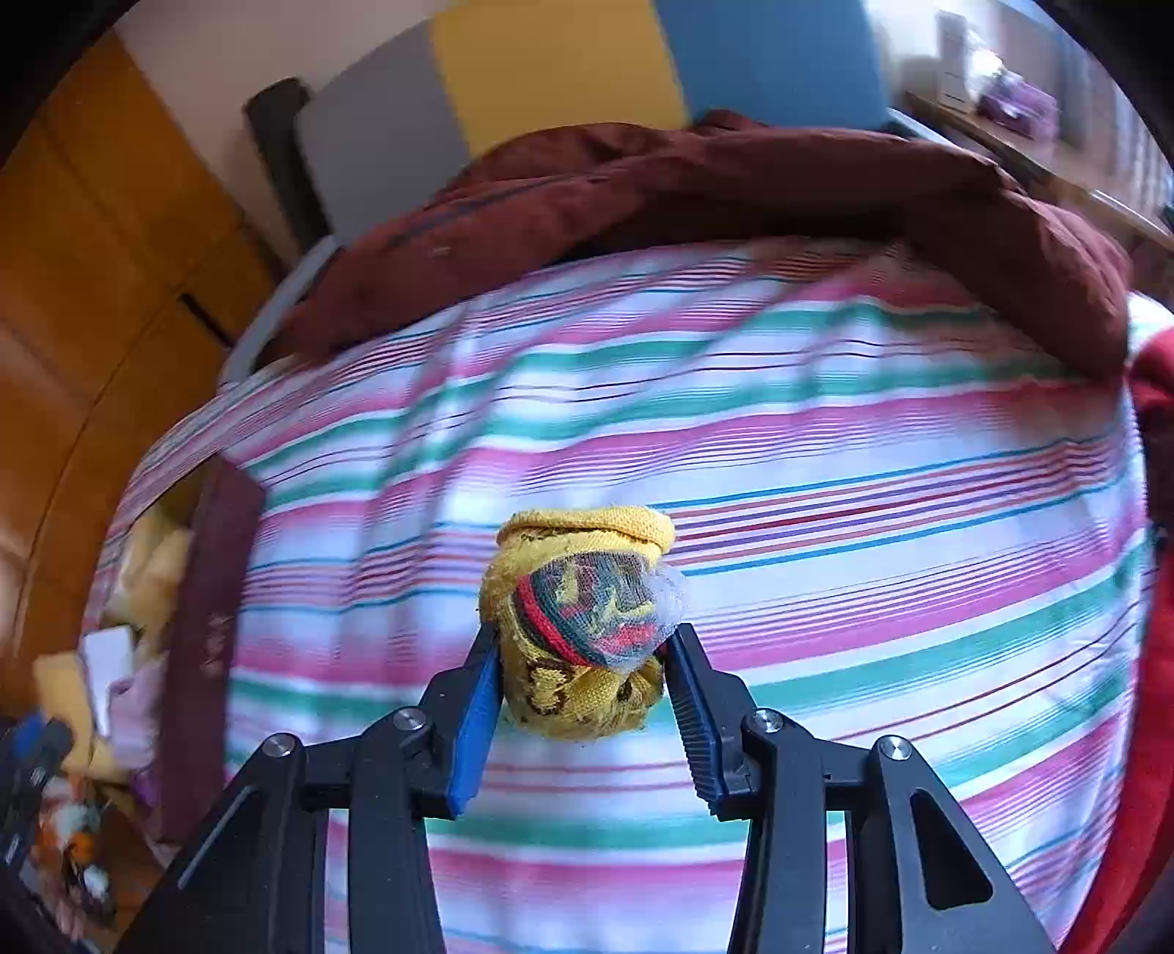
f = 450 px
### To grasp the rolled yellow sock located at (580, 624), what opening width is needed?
4.5 cm

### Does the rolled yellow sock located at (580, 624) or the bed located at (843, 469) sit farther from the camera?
the bed

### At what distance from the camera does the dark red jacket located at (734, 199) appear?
23.3 cm

